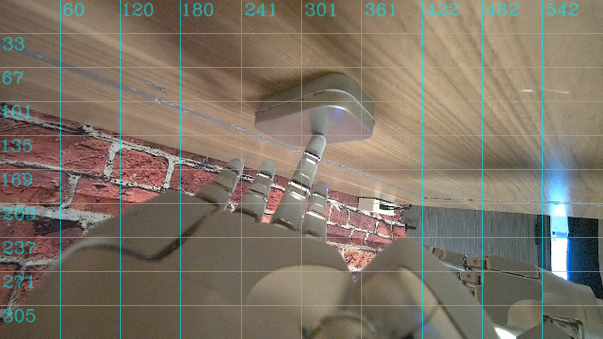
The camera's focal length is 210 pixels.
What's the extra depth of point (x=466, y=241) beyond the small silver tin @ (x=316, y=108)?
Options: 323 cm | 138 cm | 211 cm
138 cm
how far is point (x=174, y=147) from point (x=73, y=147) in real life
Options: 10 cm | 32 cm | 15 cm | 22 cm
15 cm
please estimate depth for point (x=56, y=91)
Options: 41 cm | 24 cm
24 cm
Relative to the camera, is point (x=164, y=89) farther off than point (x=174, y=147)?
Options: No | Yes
No
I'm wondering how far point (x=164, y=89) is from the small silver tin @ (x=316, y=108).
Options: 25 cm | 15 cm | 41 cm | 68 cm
15 cm
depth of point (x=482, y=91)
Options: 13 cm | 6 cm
13 cm
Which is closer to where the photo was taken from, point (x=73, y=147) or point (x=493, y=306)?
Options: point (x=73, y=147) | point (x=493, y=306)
point (x=493, y=306)
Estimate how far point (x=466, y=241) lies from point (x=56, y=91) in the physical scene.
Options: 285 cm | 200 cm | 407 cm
200 cm
